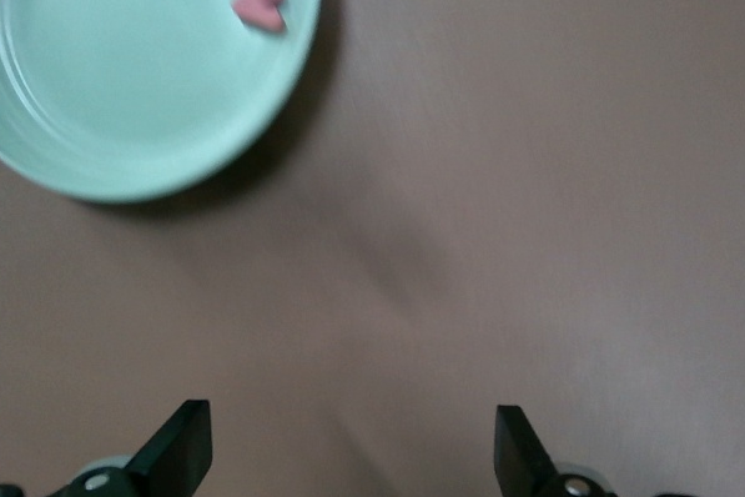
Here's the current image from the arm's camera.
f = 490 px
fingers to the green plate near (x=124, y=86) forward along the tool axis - 3.6 inches.
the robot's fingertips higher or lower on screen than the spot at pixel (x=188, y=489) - Higher.
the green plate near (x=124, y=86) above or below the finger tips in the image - Above.
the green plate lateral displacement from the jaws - Left by 4.8 inches.
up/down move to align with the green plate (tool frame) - Up by 5.3 inches.
